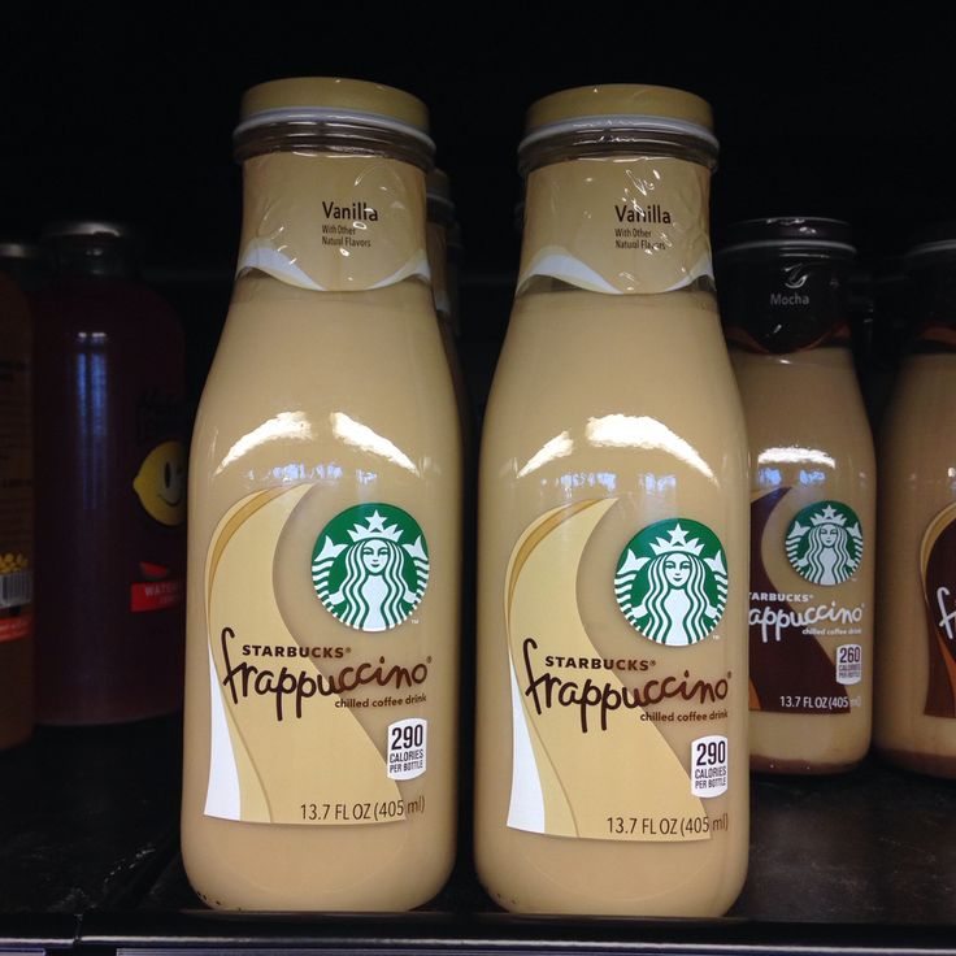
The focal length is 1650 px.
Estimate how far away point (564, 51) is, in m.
0.46
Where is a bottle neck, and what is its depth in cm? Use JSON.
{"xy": [617, 225], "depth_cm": 37.9}
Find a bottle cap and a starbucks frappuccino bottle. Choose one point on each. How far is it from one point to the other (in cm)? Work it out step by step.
Bottle cap: at (334, 105), depth ≈ 37.6 cm
Starbucks frappuccino bottle: at (325, 526), depth ≈ 36.5 cm
Gap in the image plane ≈ 9.5 cm
Depth gap = 37.6 - 36.5 = 1.1 cm
Distance = √(gap in the image plane² + depth gap²) = √(9.5² + 1.1²) = 9.6 cm
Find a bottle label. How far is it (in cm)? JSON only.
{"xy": [616, 690], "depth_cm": 36.4}
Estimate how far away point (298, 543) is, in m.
0.37
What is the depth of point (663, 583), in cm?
36.5
